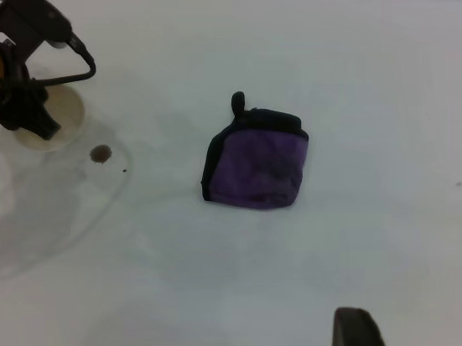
> How far is the rag at (256,166) located from the stain at (101,153), in m? Roughly is fine. Digits only.
0.18
> how far away is the rag at (256,166) from the camera in this shot
Answer in m. Roughly is fine. Digits only.
0.55
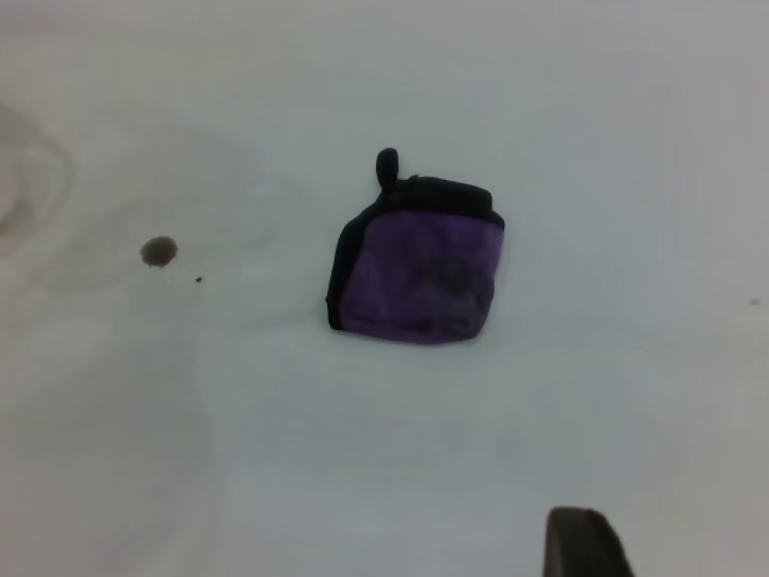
> How far is the stain at (156,250) located from the rag at (418,265), in m? Roughly is fine. Digits only.
0.19
> how far away is the rag at (418,265) from the camera in this shot
Answer in m. Roughly is fine. Digits only.
0.55
